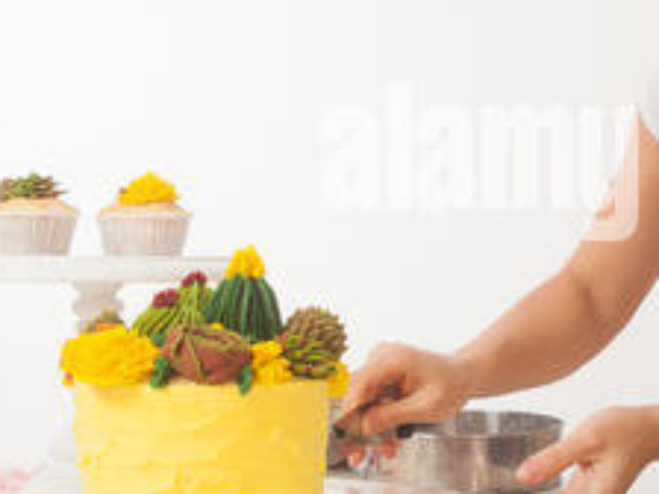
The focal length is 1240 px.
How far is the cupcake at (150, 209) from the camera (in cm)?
204.7
